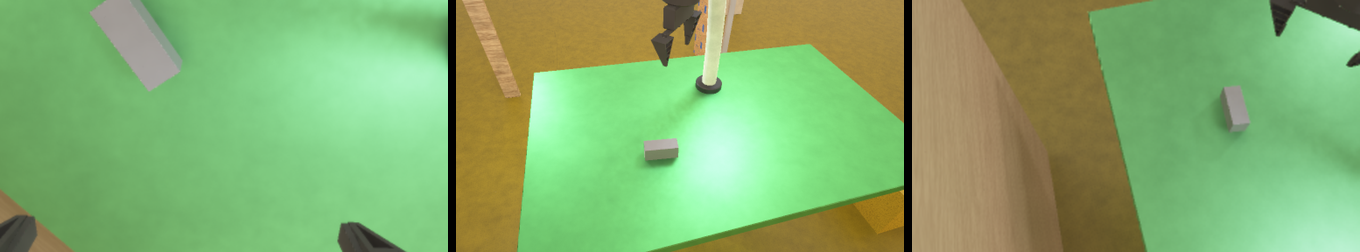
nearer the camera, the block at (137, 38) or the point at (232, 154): the block at (137, 38)
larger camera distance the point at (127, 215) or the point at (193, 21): the point at (127, 215)
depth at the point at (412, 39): 38.9 cm
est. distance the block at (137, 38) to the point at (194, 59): 6.9 cm
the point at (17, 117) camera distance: 40.5 cm
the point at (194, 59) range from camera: 38.7 cm
